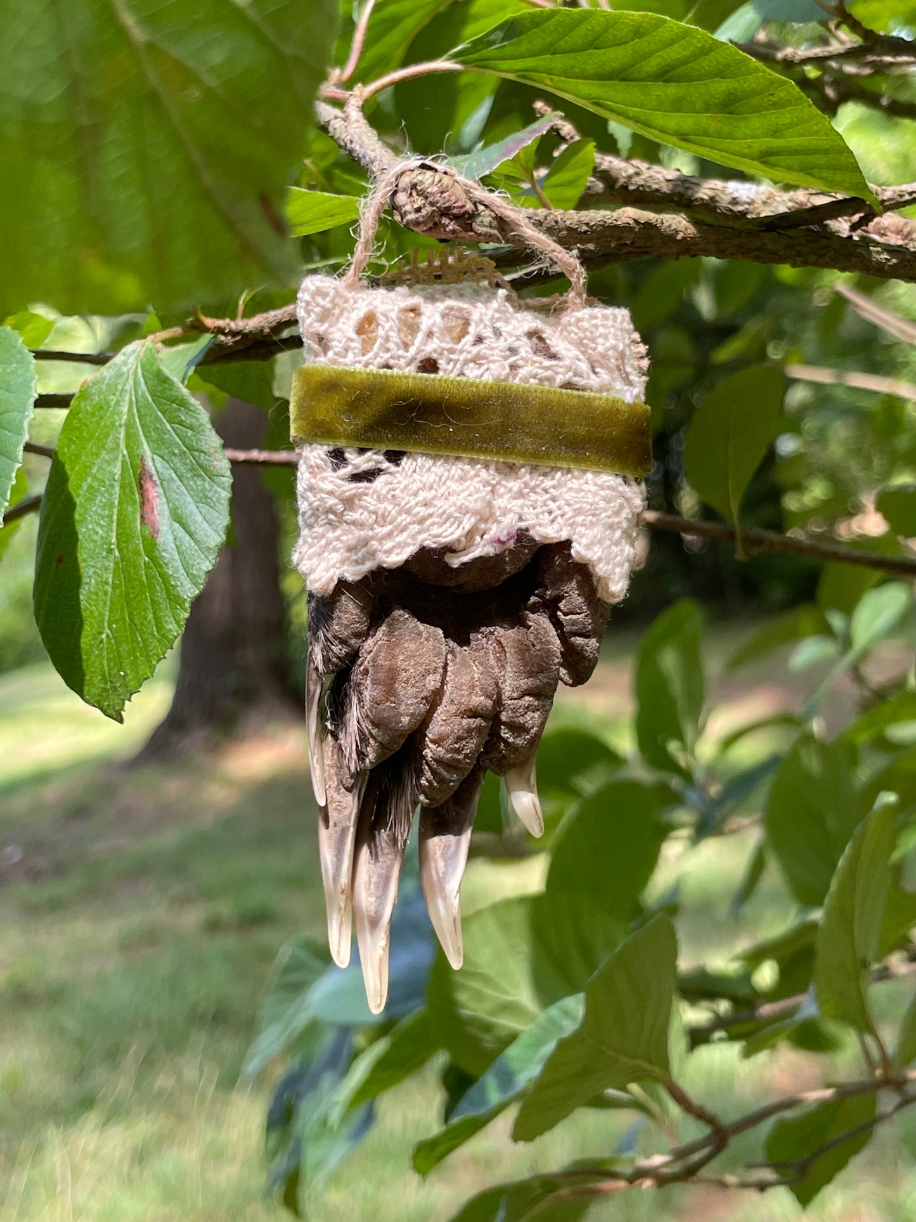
Input: Determine whether the natural twine hanging loop is narrower than 6 centimetres.
Output: yes
Input: What's the camera's distance to the olive green velvet ribbon?
Output: about 19.4 centimetres
